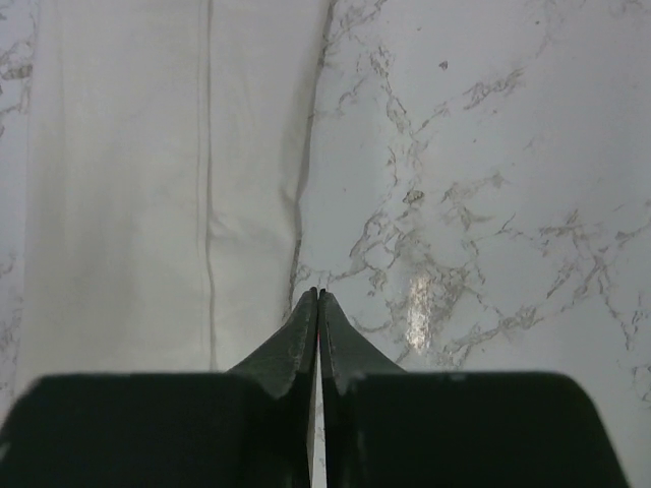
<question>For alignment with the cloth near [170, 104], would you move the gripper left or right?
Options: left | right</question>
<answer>left</answer>
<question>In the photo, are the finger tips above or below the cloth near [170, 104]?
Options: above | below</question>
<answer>below</answer>
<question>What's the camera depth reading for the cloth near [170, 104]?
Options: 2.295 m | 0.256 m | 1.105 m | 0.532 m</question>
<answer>0.256 m</answer>
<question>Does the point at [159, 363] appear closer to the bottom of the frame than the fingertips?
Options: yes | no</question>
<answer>yes</answer>
